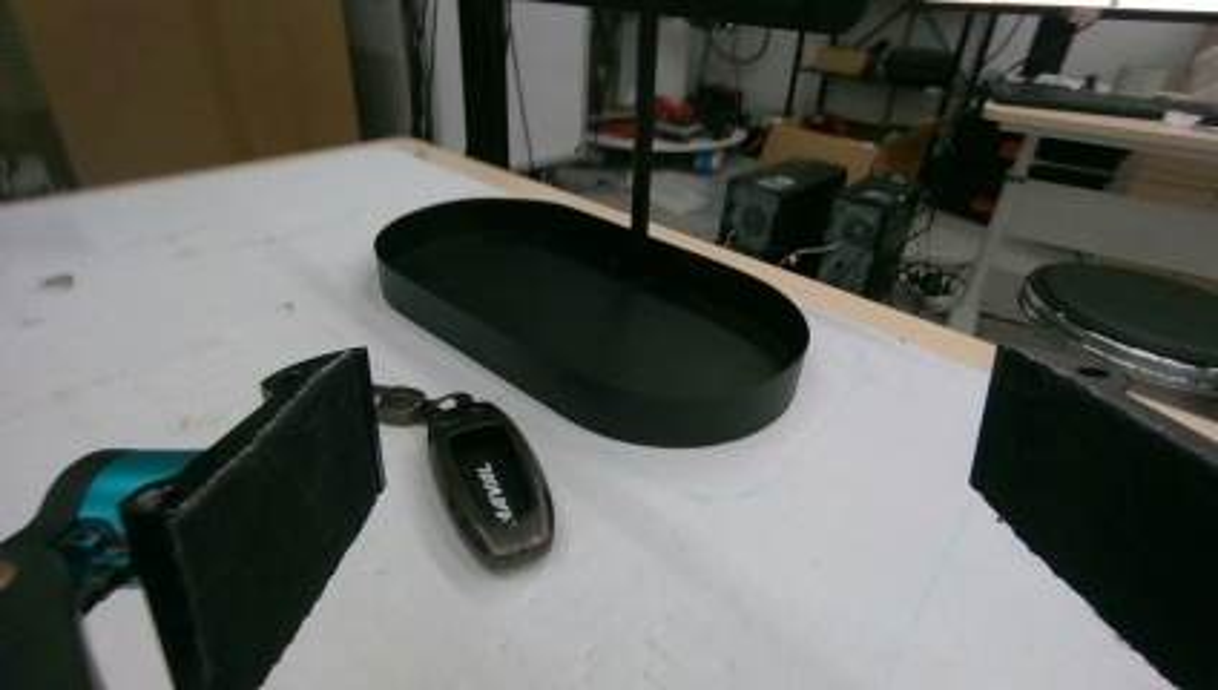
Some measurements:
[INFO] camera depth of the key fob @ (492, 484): 10 in
